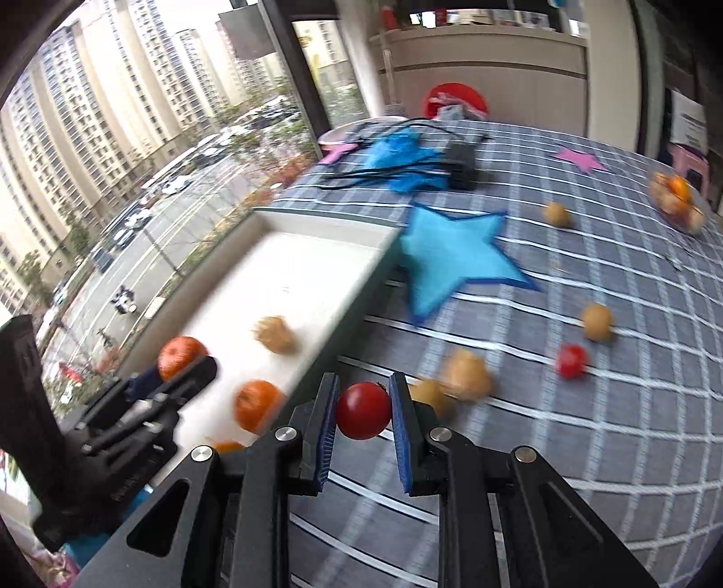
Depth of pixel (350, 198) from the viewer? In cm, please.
34.7cm from the camera.
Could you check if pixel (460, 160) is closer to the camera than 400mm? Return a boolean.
True
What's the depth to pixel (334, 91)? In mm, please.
1239mm.
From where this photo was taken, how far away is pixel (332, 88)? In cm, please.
120.7cm from the camera.
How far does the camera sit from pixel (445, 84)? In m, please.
I'd say 0.933m.
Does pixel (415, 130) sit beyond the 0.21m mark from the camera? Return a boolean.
True
